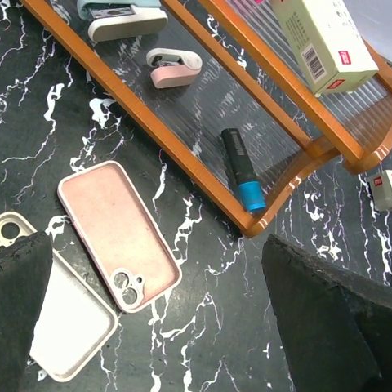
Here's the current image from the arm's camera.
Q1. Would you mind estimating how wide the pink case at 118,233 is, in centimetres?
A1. 7.7 cm

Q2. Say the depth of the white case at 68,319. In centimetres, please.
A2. 32.4 cm

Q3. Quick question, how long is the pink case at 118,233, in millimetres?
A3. 153 mm

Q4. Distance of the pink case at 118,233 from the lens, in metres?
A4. 0.363 m

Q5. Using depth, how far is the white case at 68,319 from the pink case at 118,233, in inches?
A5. 3.8 in

